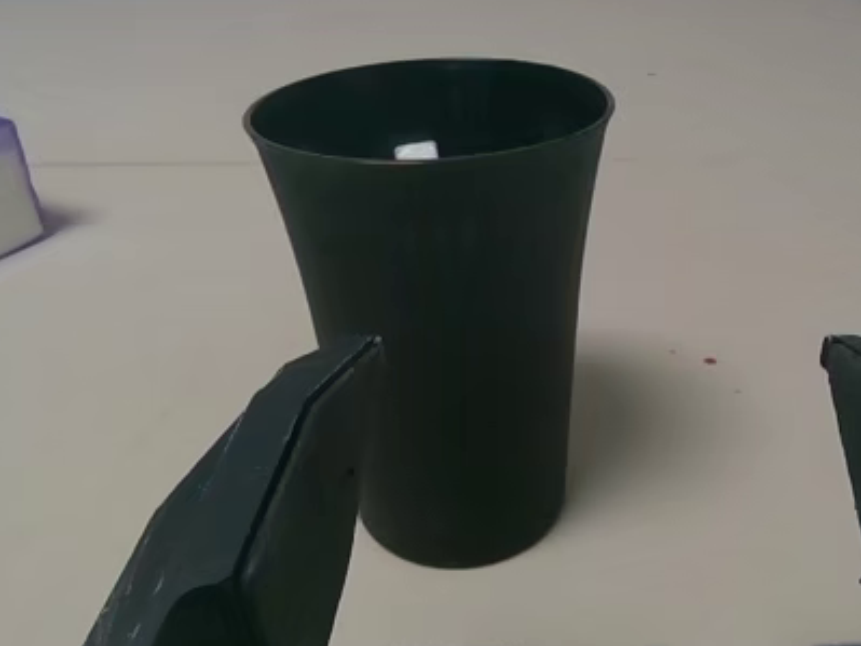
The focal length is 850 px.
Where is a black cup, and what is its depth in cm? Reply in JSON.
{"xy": [447, 256], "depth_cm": 17.0}
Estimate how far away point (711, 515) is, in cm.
23.4
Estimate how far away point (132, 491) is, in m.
0.250
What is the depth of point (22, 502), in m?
0.246
